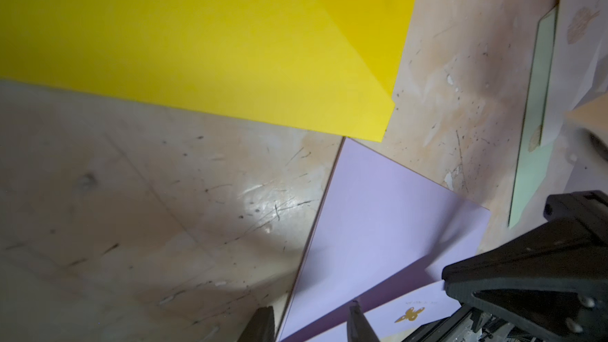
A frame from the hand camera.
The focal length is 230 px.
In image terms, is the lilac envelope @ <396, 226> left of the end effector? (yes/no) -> No
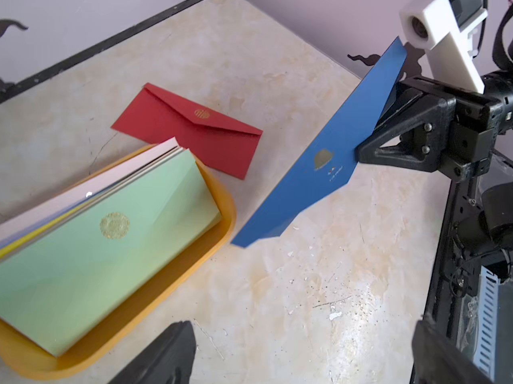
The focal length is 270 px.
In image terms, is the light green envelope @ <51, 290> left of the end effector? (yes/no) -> Yes
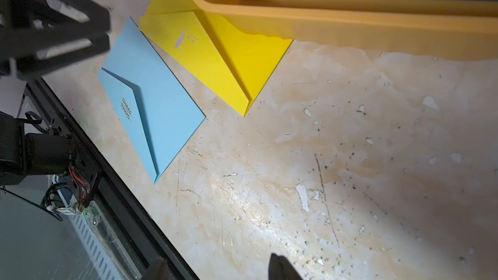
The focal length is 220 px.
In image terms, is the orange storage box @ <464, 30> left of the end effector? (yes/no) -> No
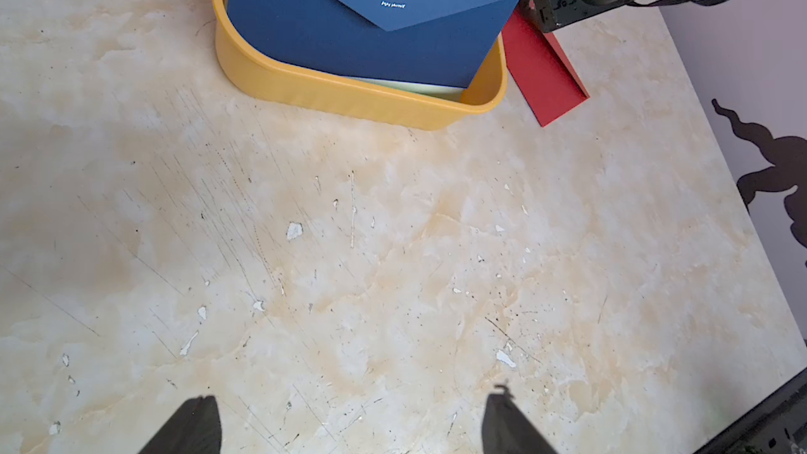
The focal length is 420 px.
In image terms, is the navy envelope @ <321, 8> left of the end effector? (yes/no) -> Yes
